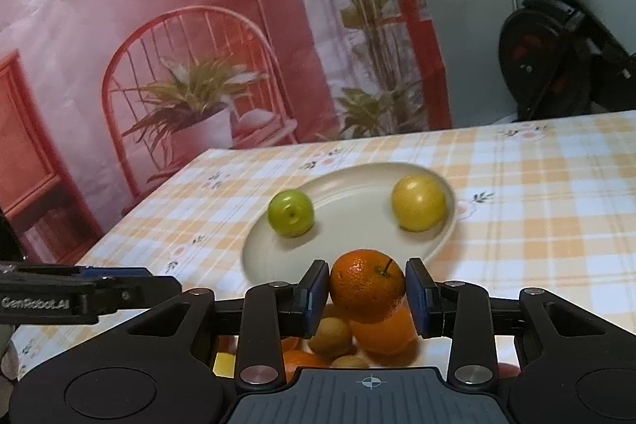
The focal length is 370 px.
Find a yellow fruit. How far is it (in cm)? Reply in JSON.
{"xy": [417, 194], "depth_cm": 29.2}
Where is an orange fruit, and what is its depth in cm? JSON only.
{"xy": [366, 280], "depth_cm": 13.4}
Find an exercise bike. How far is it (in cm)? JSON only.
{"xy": [561, 62], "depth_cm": 110.2}
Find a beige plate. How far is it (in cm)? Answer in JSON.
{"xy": [349, 199], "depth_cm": 38.1}
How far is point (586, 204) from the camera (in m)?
0.275
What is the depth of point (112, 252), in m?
0.434
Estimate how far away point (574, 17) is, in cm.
95.7
